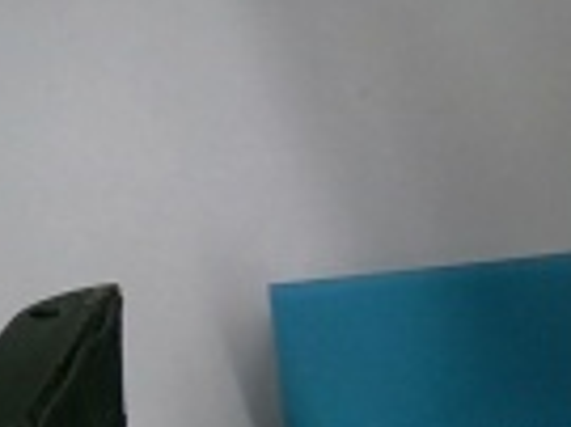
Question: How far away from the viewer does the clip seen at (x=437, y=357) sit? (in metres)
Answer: 0.120 metres

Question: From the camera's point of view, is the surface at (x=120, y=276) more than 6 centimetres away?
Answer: yes

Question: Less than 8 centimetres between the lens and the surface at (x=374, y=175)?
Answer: no

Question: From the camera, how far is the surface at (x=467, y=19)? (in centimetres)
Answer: 15.7 centimetres

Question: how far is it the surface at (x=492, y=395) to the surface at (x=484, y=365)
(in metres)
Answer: 0.004 metres

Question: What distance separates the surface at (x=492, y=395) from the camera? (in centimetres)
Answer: 12.1 centimetres

